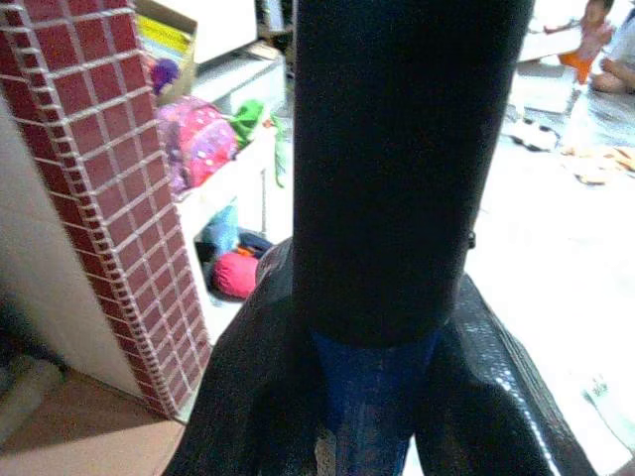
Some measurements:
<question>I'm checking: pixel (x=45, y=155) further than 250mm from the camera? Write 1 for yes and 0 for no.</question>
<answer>1</answer>
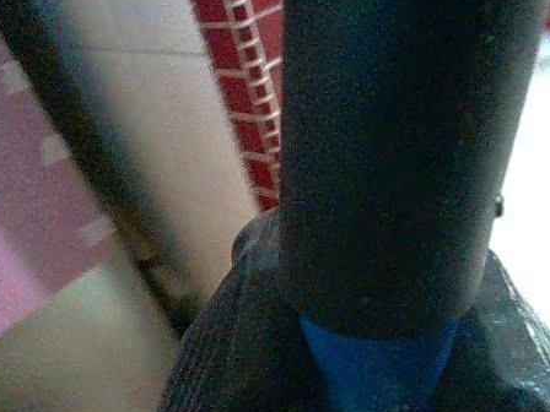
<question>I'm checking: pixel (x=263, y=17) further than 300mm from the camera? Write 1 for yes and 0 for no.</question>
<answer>1</answer>
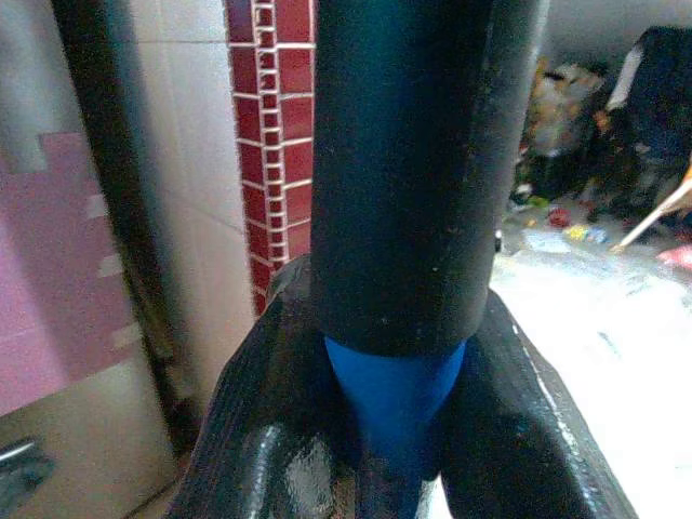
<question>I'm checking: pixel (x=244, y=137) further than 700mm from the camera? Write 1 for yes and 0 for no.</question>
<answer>0</answer>
